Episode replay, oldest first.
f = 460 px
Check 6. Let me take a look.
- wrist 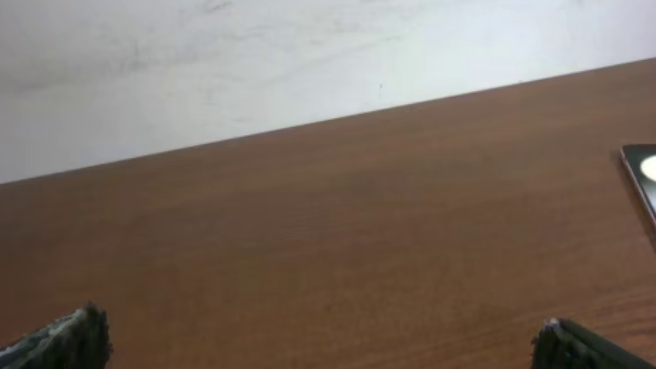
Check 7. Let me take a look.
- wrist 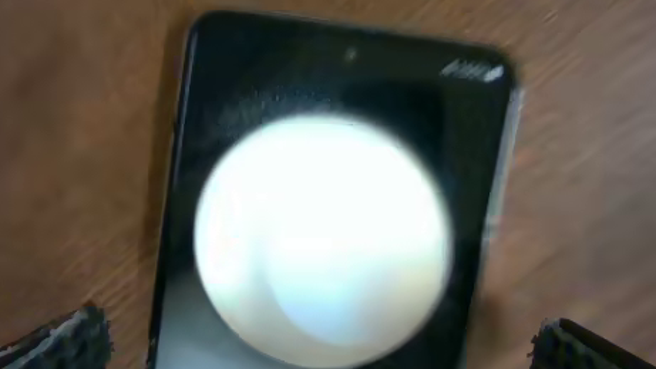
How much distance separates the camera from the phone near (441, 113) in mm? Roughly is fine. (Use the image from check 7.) Seen from the camera, the phone near (441, 113) lies at a depth of 102 mm.
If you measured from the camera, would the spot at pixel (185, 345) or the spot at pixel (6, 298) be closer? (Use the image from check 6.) In the depth comparison of the spot at pixel (185, 345) and the spot at pixel (6, 298), the closer one is the spot at pixel (185, 345).
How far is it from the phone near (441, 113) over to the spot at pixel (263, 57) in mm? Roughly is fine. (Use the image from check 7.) The real-world distance between the phone near (441, 113) and the spot at pixel (263, 57) is approximately 42 mm.
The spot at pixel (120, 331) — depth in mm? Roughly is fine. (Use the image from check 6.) The distance from the camera to the spot at pixel (120, 331) is 349 mm.
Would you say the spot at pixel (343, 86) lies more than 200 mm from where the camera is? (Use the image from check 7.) no
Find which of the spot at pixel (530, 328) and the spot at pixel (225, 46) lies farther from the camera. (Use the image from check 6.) Comparing the spot at pixel (530, 328) with the spot at pixel (225, 46), the object at greater depth is the spot at pixel (225, 46).
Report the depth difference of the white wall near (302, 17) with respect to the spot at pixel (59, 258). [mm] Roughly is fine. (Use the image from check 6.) From the viewpoint, the white wall near (302, 17) is farther than the spot at pixel (59, 258) by approximately 108 mm.
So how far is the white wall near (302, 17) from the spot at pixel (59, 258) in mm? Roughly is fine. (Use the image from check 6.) The distance separating the white wall near (302, 17) and the spot at pixel (59, 258) is roughly 371 mm.
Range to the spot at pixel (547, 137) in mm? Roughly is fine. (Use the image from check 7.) As far as I can tell, the spot at pixel (547, 137) is 105 mm from the camera.
